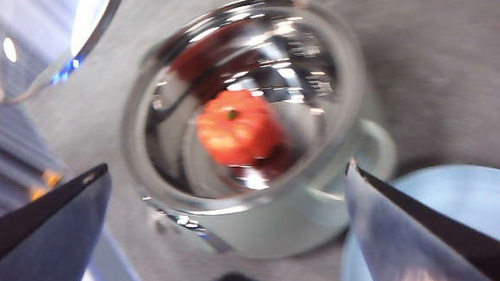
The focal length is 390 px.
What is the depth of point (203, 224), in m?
0.315
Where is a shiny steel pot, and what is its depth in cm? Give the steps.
Pixel: (287, 50)
Endpoints: (210, 12), (295, 252)
Span in the image = √((295 − 210)² + (252 − 12)²) = 255 px
True span ≈ 25.1 cm
Depth = focal length × true span ÷ span in the image = 390 × 25.1 ÷ 255 = 38.4 cm
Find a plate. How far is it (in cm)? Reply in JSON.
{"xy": [462, 190], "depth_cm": 34.4}
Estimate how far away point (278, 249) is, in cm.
33.9
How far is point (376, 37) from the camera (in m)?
0.488
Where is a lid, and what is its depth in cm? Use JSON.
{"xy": [42, 1], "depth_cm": 28.4}
